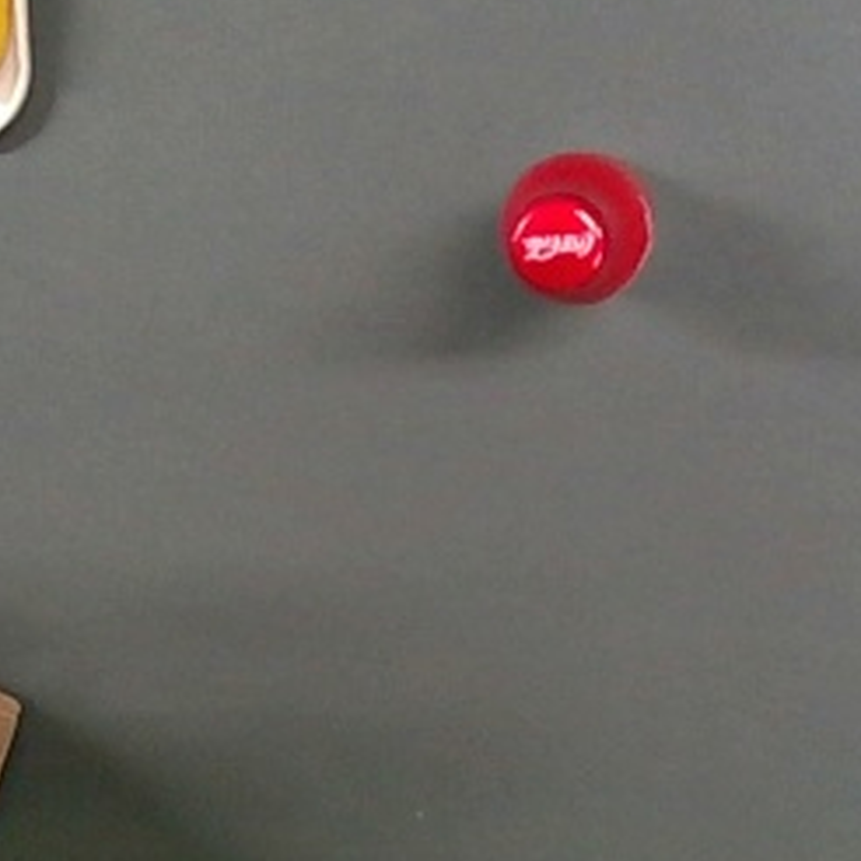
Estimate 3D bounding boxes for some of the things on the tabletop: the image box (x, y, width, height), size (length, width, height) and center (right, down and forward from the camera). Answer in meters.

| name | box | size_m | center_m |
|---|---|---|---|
| red bottle | [500, 154, 154, 150] | [0.045, 0.041, 0.189] | [0.055, -0.077, 0.478] |

